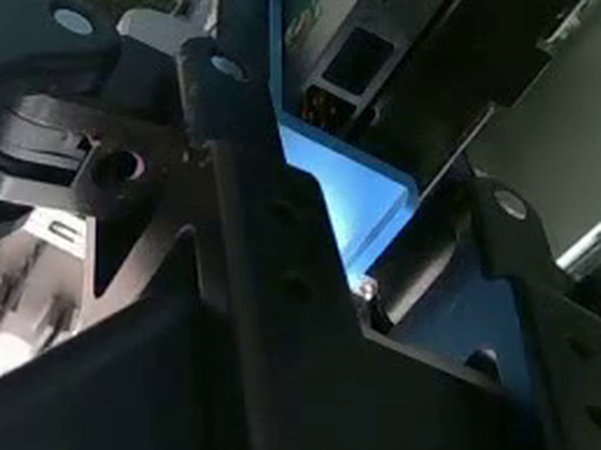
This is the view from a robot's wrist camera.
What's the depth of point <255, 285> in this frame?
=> Maybe 0.080 m.
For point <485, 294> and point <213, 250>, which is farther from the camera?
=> I'd go with point <485, 294>.
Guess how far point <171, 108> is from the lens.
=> Its depth is about 0.114 m.
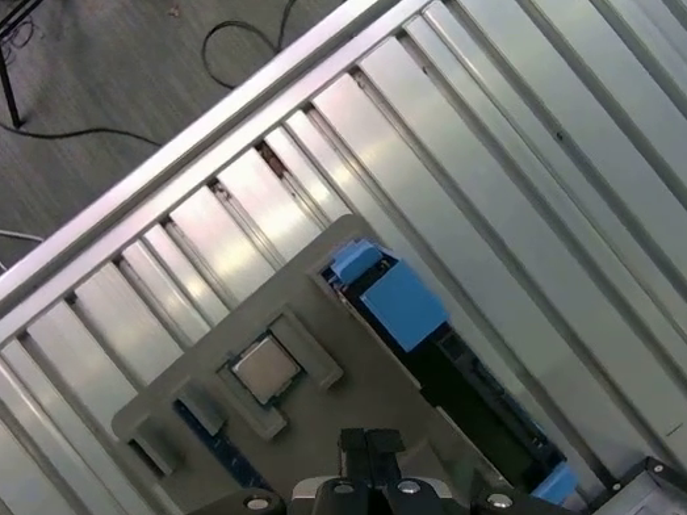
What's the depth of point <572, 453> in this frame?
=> Maybe 0.345 m.
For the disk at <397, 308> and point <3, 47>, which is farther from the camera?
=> I'd go with point <3, 47>.
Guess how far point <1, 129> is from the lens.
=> Its depth is about 1.163 m.
